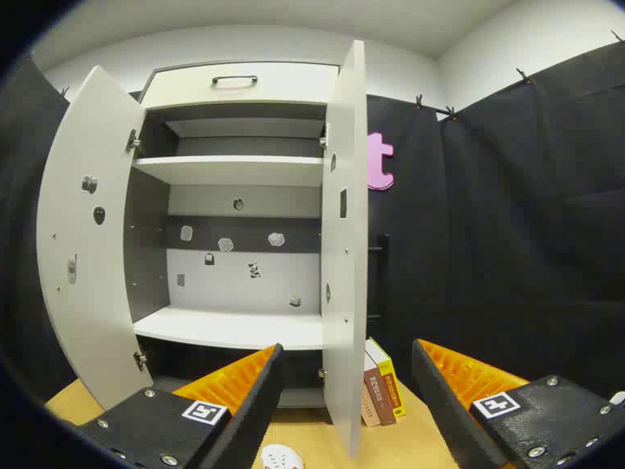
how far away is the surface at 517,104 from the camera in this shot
64.7 cm
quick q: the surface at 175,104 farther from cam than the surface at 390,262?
no
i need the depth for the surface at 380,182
99.2 cm
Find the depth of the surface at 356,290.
27.9 cm
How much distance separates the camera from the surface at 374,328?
97.2 cm
